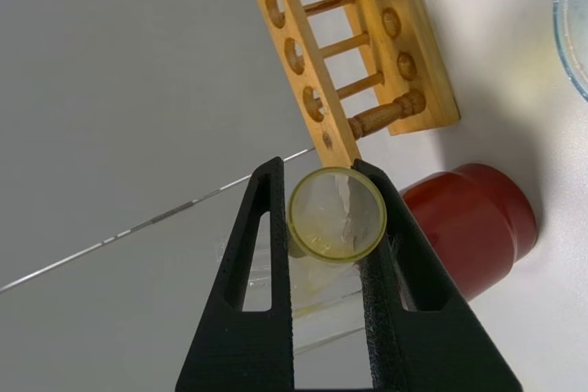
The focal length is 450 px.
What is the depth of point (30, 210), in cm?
39.7
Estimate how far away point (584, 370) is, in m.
0.283
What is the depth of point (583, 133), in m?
0.217
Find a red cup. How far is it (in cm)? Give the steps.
Location: (468, 204)
Endpoints: (448, 172), (509, 270)
Size in pixels = √((509 − 448)² + (270 − 172)²) = 115 px
True size ≈ 6.7 cm
Depth = focal length × true size ÷ size in pixels = 450 × 6.7 ÷ 115 = 26.2 cm
